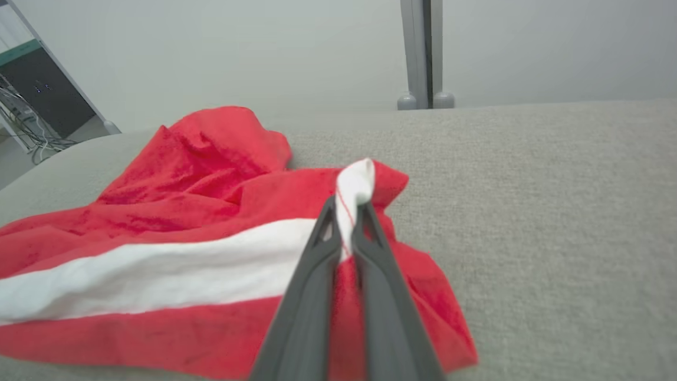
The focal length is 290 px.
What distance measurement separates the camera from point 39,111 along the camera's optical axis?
150.4 centimetres

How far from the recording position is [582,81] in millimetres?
454

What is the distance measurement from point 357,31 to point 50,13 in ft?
2.740

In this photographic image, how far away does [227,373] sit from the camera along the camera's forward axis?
0.136m

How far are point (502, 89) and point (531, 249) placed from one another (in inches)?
18.27

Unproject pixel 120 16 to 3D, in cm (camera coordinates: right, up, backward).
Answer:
(-51.3, 40.9, -67.0)

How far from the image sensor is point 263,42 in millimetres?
598

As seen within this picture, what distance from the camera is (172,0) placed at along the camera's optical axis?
23.65 inches

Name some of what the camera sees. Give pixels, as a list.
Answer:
- cloth (151,263)

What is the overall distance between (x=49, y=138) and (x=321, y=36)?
1.847 m

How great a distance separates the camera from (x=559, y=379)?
0.105 m

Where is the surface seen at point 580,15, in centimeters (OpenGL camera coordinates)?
(36.1, 26.2, -39.8)

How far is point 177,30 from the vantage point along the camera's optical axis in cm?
64.8

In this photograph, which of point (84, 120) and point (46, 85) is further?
point (84, 120)

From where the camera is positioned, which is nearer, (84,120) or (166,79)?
(166,79)

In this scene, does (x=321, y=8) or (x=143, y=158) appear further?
(x=321, y=8)

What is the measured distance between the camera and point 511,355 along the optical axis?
11.5cm

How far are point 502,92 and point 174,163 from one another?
0.535 meters
